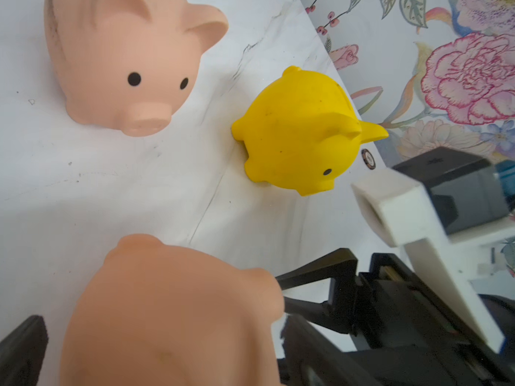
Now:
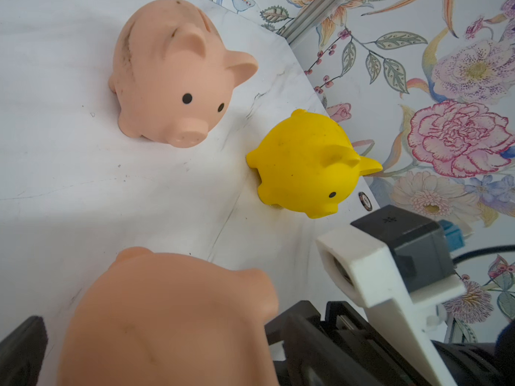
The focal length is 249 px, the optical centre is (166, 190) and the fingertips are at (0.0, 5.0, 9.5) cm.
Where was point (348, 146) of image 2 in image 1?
[348, 113]
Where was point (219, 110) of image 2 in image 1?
[183, 86]
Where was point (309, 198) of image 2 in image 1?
[301, 176]
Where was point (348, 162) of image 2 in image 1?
[347, 134]
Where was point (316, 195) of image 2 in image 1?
[309, 172]
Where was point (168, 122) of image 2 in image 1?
[117, 109]
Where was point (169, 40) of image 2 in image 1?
[95, 1]
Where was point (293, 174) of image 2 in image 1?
[282, 151]
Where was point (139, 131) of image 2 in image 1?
[90, 119]
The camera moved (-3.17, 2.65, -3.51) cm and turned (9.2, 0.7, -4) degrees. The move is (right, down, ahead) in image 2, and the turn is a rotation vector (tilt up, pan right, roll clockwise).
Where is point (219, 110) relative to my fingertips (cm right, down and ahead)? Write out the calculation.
Same point in image 1: (183, 86)
Lens distortion: small
Without the rotation = (183, 86) rotated by (-9.2, -0.7, 4) degrees = (185, 132)
Shift in x = 185 − 219 = -34 px
Pixels from centre = 185 − 166 = 19 px
Depth = (focal length × move right − pixels from centre × move ahead) / shift = (249 × (-3.17) − 19 × (-3.51)) / (-34) = (-789.33 − (-66.69)) / (-34) = -722.64 / (-34) = 21.3 cm
Right of the camera ≈ 4.6 cm
Down from the camera ≈ -6.4 cm
Offset = (right, down, depth) − fingertips = (4.6, -6.4, 21.3) − (0.0, 5.0, 9.5) = (4.6, -11.4, 11.8) cm
Between the fingers? no
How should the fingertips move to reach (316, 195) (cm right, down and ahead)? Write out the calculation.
Same point in image 1: (309, 172)
Lens distortion: small, but non-square pixels can throw off triangulation
Depth ≈ 26.5 cm
Right of the camera = (x − centre x) × depth / focal length = (316 − 166) × 26.5 / 249 = 16.0 cm
Down from the camera = (y − centre y) × depth / focal length = (195 − 190) × 26.5 / 249 = 0.5 cm
Offset = (right, down, depth) − fingertips = (16.0, 0.5, 26.5) − (0.0, 5.0, 9.5) = (16.0, -4.5, 17.0) cm
Between the fingers? no
